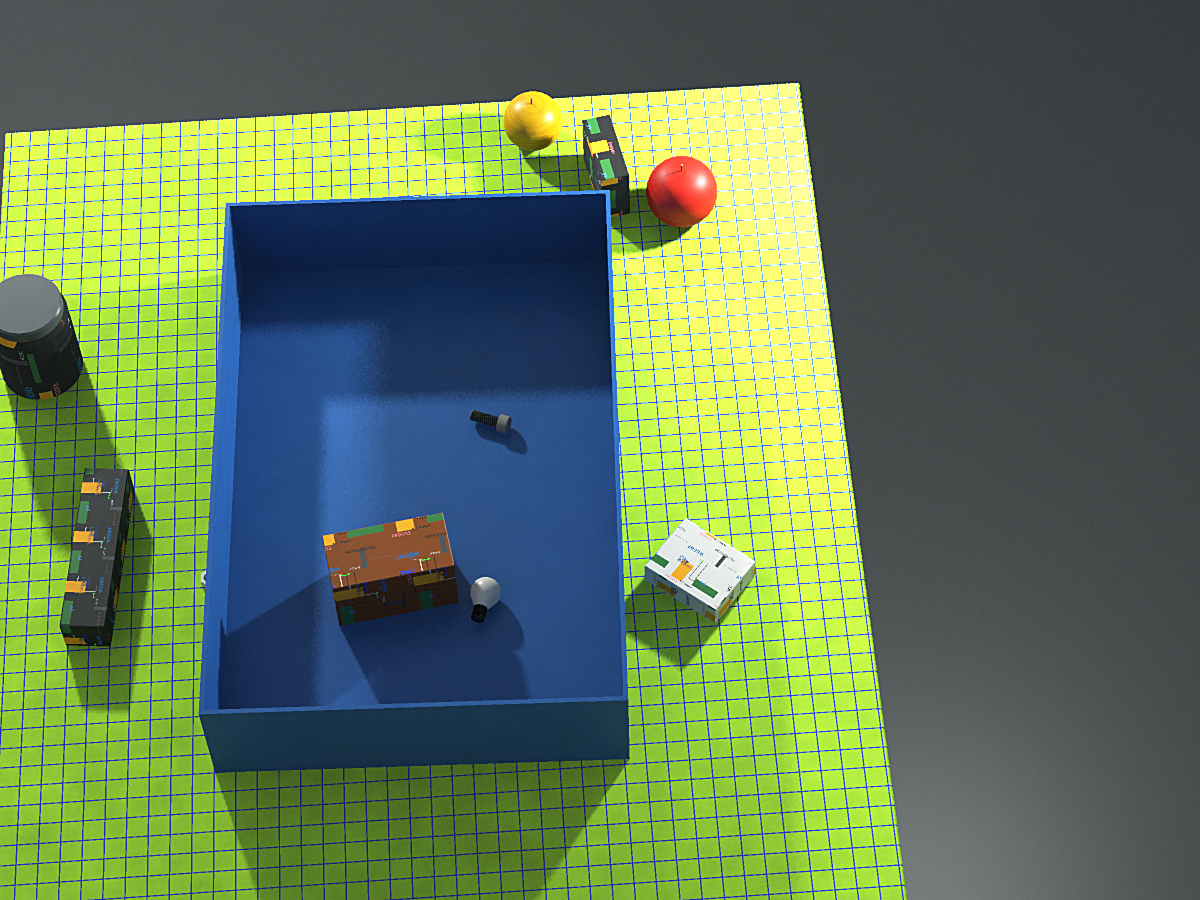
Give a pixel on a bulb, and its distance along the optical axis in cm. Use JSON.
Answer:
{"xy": [484, 597], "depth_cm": 292.7}

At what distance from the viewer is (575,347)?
3120 mm

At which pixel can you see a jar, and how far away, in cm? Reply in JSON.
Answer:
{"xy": [37, 338], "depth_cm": 301.2}

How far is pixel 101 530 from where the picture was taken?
9.726 ft

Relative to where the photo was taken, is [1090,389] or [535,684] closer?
[535,684]

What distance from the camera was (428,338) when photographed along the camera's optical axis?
313.0 cm

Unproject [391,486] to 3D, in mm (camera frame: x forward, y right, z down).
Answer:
(3030, -213, 37)

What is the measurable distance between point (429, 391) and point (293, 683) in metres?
0.365

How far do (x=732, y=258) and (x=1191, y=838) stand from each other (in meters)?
1.121

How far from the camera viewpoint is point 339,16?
458.6cm

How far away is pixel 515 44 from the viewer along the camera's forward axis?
454.9 centimetres

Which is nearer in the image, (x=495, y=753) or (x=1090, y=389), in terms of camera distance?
(x=495, y=753)

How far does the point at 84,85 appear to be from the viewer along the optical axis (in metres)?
4.521

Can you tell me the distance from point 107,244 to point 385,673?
2.042 feet

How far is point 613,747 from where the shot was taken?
111.74 inches

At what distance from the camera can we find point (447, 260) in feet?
10.410

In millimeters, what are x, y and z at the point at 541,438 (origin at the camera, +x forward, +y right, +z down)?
(3059, -60, -12)

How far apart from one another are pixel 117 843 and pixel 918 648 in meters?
1.447

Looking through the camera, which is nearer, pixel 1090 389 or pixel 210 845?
pixel 210 845
